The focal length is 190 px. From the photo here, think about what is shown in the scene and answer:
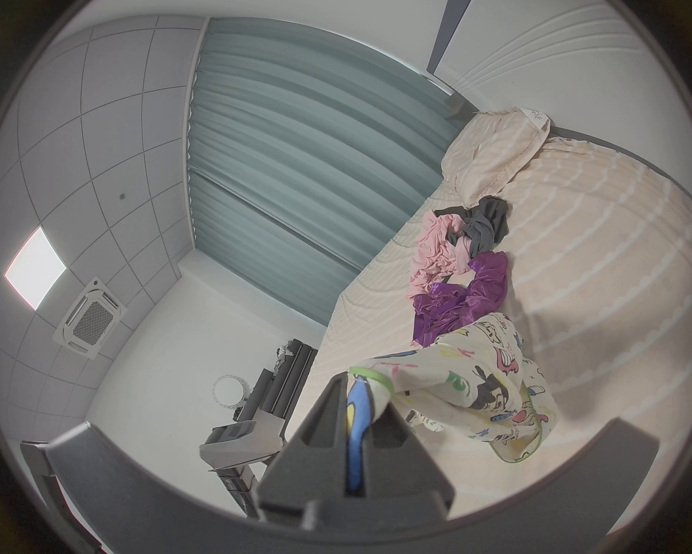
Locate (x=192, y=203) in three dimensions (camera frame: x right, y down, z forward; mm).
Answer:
(-2228, -1056, 2175)

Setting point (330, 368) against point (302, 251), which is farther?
point (302, 251)

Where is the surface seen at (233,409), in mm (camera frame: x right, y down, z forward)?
(-1675, 1963, 2211)

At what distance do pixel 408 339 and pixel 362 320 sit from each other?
0.478 m

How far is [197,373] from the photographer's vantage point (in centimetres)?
224.0

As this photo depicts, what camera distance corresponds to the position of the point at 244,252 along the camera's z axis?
2.505m

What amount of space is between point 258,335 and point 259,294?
0.701 metres

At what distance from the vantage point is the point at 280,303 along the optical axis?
3.100m

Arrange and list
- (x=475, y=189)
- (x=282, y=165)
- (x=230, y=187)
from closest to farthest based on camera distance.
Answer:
1. (x=475, y=189)
2. (x=282, y=165)
3. (x=230, y=187)

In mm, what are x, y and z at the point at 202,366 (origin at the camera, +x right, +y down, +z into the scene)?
(-2210, 1384, 2334)

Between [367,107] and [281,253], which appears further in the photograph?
[281,253]

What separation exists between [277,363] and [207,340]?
1.228 m

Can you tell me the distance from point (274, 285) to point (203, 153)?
79.06 inches

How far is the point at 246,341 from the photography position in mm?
2857

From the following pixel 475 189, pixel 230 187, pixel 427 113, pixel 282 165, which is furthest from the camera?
pixel 230 187

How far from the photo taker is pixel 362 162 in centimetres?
133.1

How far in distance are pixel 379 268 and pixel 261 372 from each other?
2.663 metres

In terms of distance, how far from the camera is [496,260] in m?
0.369

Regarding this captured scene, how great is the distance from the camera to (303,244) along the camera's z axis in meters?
2.082

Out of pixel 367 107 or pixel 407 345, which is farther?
pixel 367 107

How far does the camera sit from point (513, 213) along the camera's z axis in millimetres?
405

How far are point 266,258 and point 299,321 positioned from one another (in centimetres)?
122.5

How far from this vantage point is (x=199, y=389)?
7.004ft
